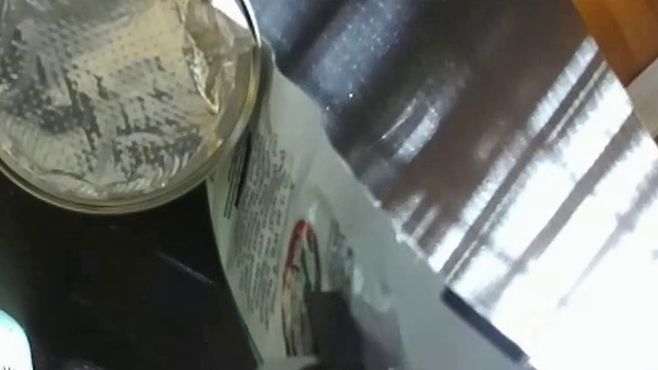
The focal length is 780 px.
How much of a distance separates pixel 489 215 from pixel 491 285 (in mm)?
45

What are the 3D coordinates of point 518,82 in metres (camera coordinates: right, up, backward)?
(0.087, 0.047, -0.381)

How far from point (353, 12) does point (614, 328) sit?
0.278 meters

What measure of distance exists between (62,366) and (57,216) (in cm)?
7.5

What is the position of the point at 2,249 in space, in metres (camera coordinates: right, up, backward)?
(-0.132, -0.026, -0.301)

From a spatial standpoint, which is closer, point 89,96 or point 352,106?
point 89,96

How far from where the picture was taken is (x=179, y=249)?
1.102 ft

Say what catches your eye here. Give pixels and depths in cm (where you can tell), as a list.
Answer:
- white packet (277, 184)
- open can (108, 68): 22.7 cm

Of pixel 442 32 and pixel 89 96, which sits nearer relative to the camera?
pixel 89 96

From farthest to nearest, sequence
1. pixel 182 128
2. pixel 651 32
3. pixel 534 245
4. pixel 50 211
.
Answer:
pixel 651 32
pixel 534 245
pixel 50 211
pixel 182 128

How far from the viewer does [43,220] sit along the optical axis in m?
0.304

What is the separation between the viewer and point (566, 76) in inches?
15.44

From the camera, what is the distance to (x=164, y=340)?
353 mm

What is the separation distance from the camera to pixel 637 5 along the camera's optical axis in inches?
58.99

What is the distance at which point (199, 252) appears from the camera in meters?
0.340

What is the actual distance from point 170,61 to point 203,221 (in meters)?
0.113

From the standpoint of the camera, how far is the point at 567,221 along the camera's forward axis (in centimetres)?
43.4

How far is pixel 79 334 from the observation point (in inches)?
13.06
